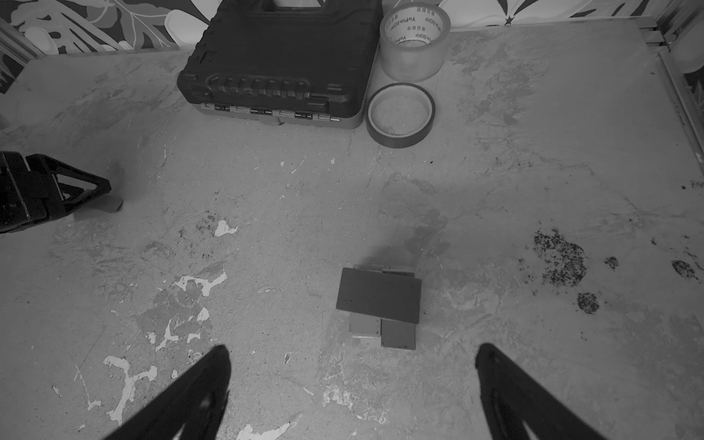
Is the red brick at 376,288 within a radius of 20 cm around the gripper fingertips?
Yes
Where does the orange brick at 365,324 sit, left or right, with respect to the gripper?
Right
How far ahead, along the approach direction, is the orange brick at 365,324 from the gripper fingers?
Roughly 9.4 cm
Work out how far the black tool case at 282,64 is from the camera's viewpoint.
Roughly 32.6 cm
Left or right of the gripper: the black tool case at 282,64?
Left
